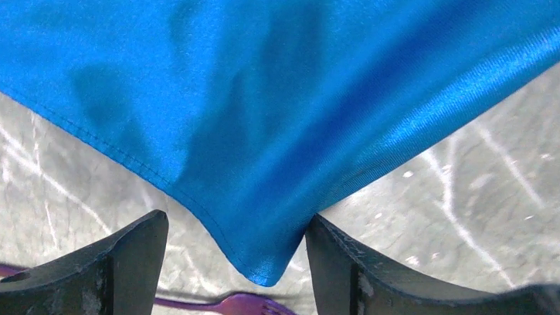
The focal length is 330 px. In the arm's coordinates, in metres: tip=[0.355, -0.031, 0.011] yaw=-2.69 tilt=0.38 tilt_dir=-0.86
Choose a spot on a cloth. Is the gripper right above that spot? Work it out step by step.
Cloth: at (259, 96)
Spot straight below the gripper: (234, 217)
Error right in the image ≈ 0.009 m
Error up in the image ≈ 0.053 m
Image right, in the arm's axes = (cos(yaw), sin(yaw)) = (cos(-2.69), sin(-2.69)) = (-0.900, -0.436)
Image up, in the arm's axes = (-sin(yaw), cos(yaw)) = (0.436, -0.900)
Move = error right × image right + error up × image up = 0.009 × (-0.900, -0.436) + 0.053 × (0.436, -0.900) = (0.015, -0.052) m
Goal = tip + move = (0.355, -0.031) + (0.015, -0.052) = (0.370, -0.083) m
Distance to move = √(0.015² + (-0.052)²) = 0.054 m
Lined up (within 0.02 m)? 0.054 ≥ 0.02, so no
